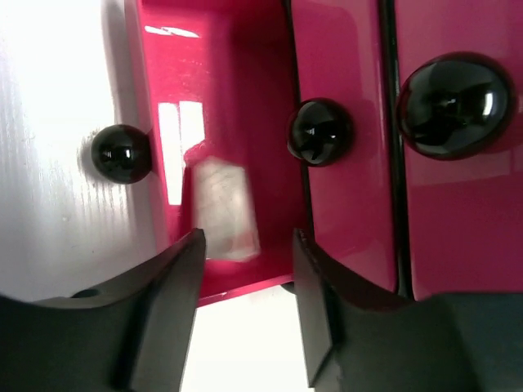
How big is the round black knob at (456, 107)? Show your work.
True span ≈ 2.8 cm
Opposite edges: (430, 61), (480, 149)
Span in the image = sqrt((480 - 430)^2 + (149 - 61)^2) = 101 px
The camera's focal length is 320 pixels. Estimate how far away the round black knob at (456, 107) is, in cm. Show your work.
Depth = focal length * true span / span in the image = 320 * 2.8 / 101 = 8.9 cm
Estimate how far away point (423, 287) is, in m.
0.12
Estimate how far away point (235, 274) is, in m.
0.20
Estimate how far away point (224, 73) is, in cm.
20.3
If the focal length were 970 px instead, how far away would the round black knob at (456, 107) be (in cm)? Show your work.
Depth = focal length * true span / span in the image = 970 * 2.8 / 101 = 26.9 cm
